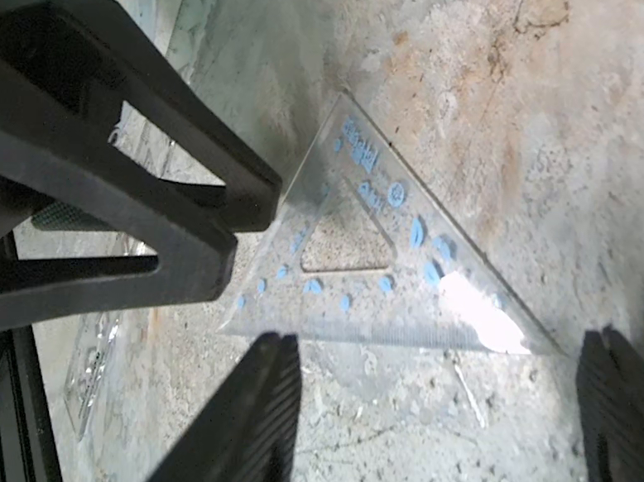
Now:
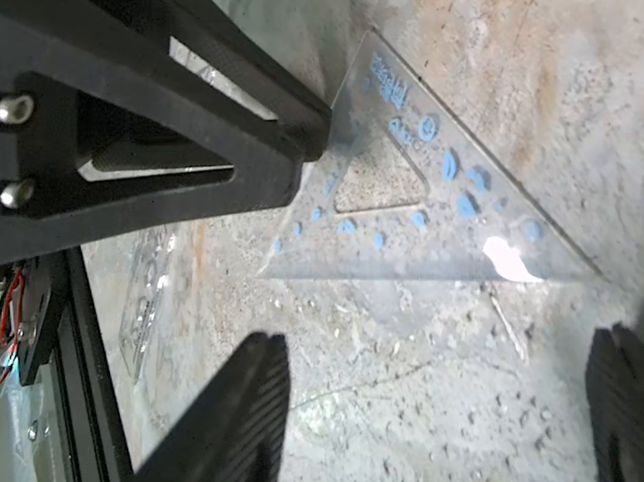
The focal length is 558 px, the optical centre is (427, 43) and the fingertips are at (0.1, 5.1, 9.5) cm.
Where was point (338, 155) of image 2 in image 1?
[307, 213]
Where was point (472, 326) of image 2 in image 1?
[435, 392]
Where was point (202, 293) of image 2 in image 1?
[158, 346]
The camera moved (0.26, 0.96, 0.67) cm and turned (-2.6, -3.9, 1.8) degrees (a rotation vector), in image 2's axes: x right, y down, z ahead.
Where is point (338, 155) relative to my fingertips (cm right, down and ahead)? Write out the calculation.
Same point in image 1: (307, 213)
Lens distortion: small, but non-square pixels can throw off triangulation
Estimated depth ~ 15.4 cm
Right of the camera ~ -2.4 cm
Down from the camera ~ 2.9 cm
From the fingertips = (right, down, depth) - fingertips = (-2.4, 2.9, 15.4) - (0.1, 5.1, 9.5) = (-2.5, -2.2, 5.9) cm
Between the fingers? no
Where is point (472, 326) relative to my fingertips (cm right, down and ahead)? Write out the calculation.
Same point in image 1: (435, 392)
Lens distortion: small, but non-square pixels can throw off triangulation
Estimated depth ~ 11.6 cm
Right of the camera ~ 0.9 cm
Down from the camera ~ 5.5 cm
From the fingertips = (right, down, depth) - fingertips = (0.9, 5.5, 11.6) - (0.1, 5.1, 9.5) = (0.8, 0.4, 2.1) cm
Between the fingers? no
